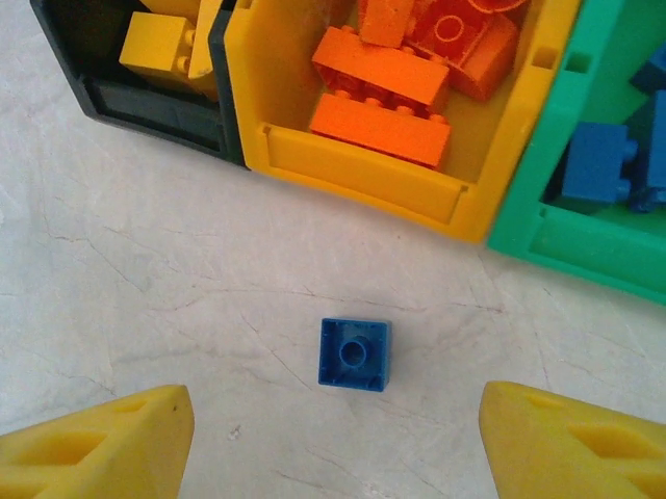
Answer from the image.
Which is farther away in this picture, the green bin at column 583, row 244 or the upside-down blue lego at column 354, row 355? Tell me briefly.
The upside-down blue lego is more distant.
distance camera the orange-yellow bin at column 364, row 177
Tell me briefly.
Roughly 18.0 cm from the viewpoint.
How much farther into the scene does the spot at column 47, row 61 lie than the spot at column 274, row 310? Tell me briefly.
The gap is 7.4 cm.
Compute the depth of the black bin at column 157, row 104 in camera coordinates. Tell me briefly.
21.5 cm from the camera.
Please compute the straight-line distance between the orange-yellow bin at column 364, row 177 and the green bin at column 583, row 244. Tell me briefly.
Just about 8.9 cm.
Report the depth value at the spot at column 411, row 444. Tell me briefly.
Roughly 20.3 cm from the viewpoint.
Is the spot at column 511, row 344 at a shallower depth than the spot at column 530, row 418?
No.
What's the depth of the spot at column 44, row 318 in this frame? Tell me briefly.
Its depth is about 28.1 cm.
